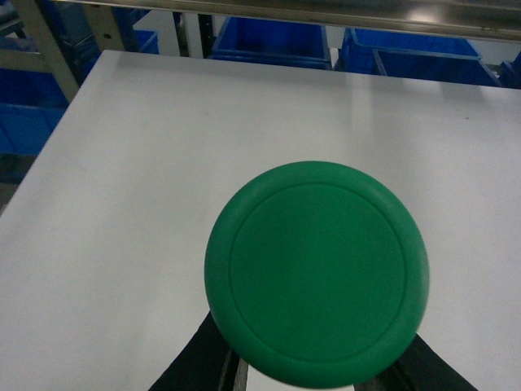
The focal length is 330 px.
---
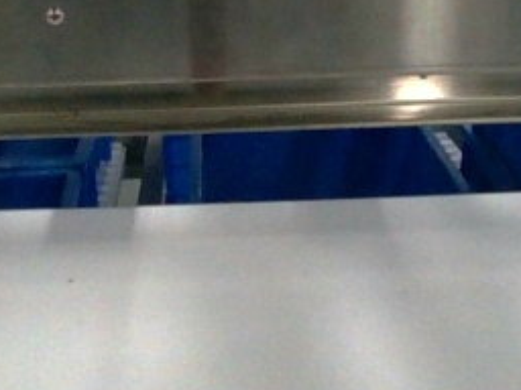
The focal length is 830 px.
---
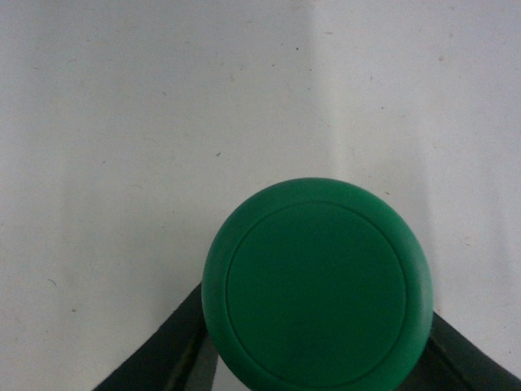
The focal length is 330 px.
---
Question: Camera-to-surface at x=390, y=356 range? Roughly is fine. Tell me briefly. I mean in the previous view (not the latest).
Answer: Roughly 44 centimeters.

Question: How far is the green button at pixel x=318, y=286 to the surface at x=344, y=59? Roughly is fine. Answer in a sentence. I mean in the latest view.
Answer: The distance is about 11 centimeters.

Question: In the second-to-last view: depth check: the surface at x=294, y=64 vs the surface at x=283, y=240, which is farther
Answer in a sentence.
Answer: The surface at x=283, y=240 is the more distant one.

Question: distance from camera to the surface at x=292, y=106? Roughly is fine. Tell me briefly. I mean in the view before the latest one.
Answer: About 46 centimeters.

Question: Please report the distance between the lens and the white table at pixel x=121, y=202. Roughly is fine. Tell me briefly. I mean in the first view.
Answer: 31 centimeters.

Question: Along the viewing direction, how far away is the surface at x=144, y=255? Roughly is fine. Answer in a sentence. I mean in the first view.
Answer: It's about 28 centimeters away.

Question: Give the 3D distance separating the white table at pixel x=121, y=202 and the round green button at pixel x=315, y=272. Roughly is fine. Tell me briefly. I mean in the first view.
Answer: Best guess: 29 centimeters.

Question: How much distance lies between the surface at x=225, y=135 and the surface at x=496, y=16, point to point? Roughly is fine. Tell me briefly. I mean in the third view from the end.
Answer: Roughly 32 centimeters.

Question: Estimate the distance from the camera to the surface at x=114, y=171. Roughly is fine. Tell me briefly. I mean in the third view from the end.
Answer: Depth: 34 centimeters.

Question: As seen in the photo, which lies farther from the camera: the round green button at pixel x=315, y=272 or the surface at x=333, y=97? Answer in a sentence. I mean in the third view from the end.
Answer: I'd go with the surface at x=333, y=97.

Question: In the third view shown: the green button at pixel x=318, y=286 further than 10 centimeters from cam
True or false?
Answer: false

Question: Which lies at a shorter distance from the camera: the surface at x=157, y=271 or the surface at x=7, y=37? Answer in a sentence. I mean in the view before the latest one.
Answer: The surface at x=7, y=37 is nearer the lens.

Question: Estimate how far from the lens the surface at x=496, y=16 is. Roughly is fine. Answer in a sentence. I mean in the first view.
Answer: The camera is 35 centimeters from the surface at x=496, y=16.

